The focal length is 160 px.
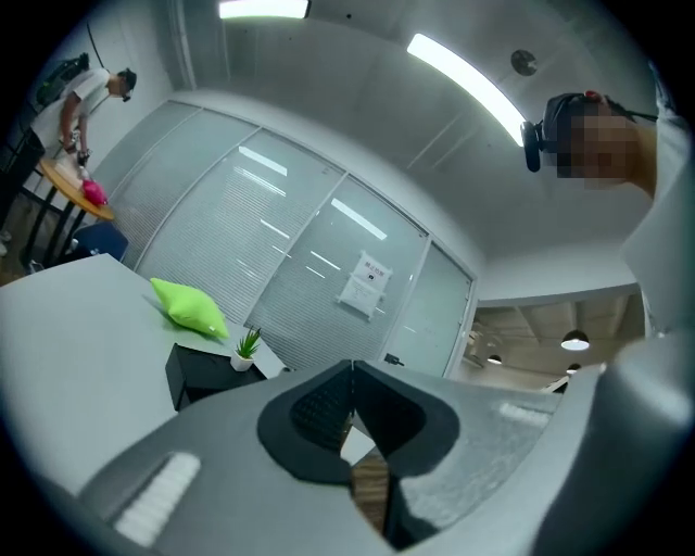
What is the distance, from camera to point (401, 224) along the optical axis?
1549mm

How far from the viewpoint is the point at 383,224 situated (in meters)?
1.477

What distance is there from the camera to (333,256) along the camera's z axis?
1.276 metres

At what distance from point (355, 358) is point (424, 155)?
2.457 m

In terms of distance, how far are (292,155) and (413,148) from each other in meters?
1.530

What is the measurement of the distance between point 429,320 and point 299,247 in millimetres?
1401

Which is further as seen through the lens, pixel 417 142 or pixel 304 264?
pixel 417 142

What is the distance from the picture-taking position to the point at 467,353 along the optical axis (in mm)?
3942

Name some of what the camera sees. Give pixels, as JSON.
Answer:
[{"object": "container", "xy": [201, 375]}]

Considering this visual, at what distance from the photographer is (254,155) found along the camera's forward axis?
1151 mm

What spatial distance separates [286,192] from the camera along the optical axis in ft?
3.974

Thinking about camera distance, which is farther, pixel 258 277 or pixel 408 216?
pixel 408 216

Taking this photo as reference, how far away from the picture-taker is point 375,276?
1.362 m

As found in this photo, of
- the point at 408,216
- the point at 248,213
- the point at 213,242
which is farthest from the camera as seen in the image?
the point at 408,216

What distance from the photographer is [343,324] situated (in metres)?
1.232

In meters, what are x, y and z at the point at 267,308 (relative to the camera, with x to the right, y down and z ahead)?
(-0.572, 0.207, 1.064)

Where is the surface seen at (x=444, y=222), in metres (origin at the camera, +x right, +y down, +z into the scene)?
(1.151, -0.697, 1.770)

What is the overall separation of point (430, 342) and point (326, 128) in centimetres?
256.6
